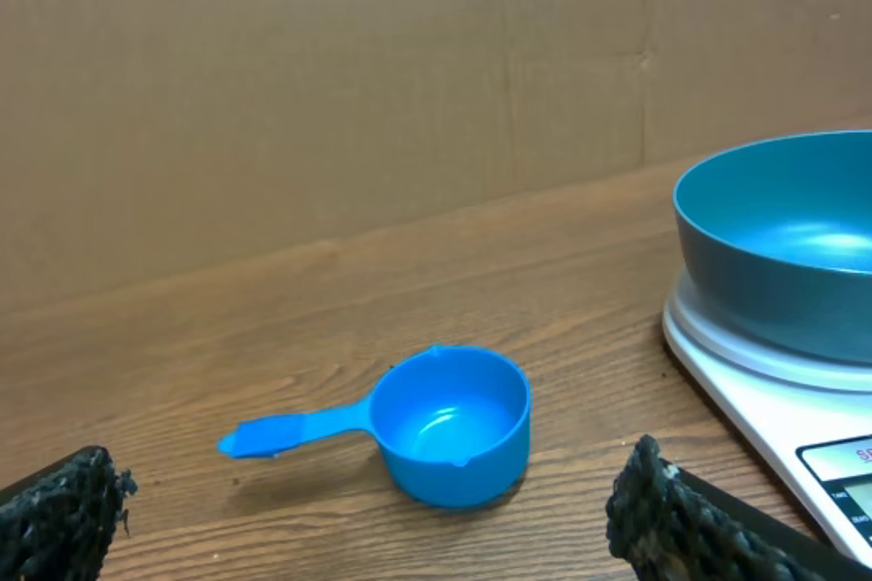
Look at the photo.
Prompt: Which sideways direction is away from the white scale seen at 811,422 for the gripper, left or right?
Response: left

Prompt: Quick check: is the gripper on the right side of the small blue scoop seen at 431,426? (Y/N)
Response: N

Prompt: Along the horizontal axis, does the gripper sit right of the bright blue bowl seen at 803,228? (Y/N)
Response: N

